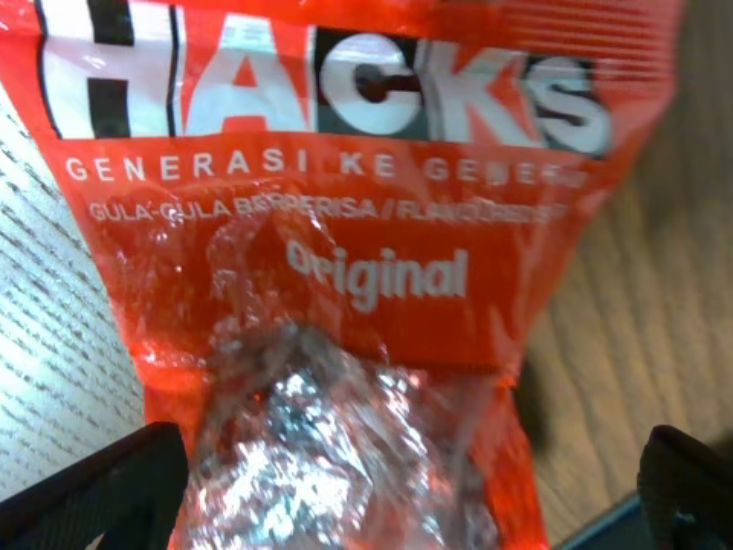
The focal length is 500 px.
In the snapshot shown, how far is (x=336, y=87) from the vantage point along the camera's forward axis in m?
0.074

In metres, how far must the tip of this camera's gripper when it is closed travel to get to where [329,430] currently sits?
0.015

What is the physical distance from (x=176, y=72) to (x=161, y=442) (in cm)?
6.4

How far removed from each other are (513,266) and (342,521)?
6.4 centimetres

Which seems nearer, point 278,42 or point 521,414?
point 278,42

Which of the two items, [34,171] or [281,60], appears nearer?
[281,60]

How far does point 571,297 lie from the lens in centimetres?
13.3

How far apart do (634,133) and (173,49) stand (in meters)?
0.080

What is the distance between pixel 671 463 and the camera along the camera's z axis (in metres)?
0.078

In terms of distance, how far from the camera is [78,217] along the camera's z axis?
0.080 metres

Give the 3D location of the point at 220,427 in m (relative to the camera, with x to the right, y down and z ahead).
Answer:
(-0.029, 0.030, 0.101)

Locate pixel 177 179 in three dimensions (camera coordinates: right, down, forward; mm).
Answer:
(-28, -14, 76)

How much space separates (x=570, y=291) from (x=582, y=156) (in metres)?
0.058

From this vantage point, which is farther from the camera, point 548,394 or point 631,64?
point 548,394

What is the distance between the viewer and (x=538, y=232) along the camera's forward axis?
8.6 cm

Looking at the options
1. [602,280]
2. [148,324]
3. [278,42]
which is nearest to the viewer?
[278,42]

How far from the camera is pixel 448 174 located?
0.258ft

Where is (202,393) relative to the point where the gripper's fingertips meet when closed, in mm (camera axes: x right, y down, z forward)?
(-39, -10, 6)

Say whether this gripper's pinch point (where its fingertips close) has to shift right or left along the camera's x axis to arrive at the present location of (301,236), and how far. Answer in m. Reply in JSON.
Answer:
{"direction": "left", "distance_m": 0.018}

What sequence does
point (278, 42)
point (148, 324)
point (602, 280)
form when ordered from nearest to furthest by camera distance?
point (278, 42), point (148, 324), point (602, 280)

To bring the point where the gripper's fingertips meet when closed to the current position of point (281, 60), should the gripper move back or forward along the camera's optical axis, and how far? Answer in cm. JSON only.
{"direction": "back", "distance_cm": 2.2}

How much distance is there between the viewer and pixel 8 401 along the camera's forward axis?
0.376 ft

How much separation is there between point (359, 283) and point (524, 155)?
0.035 meters

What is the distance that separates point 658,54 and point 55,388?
143mm

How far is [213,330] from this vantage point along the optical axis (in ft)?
0.309

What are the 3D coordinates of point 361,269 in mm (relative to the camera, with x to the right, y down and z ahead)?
(-1, -1, 84)

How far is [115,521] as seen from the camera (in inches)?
3.21
